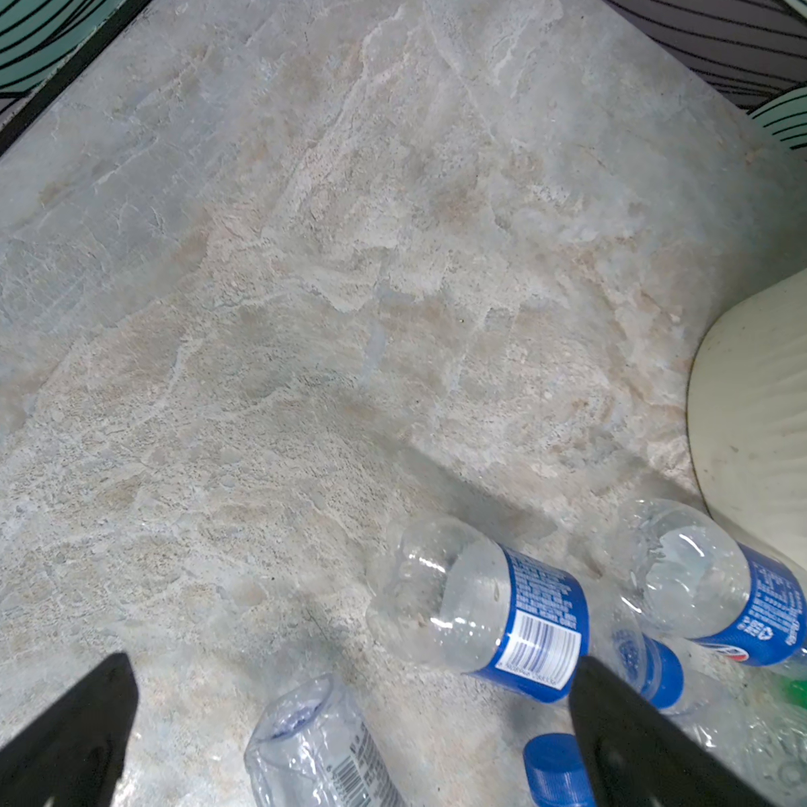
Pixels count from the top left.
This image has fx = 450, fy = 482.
Question: Checking alignment with the blue label at 766,634: does the arm go left or right?
Answer: right

Question: how far do the fingers have to go forward to get to the blue label at 766,634
(in cm) No need to be exact. Just the number.
Answer: 9

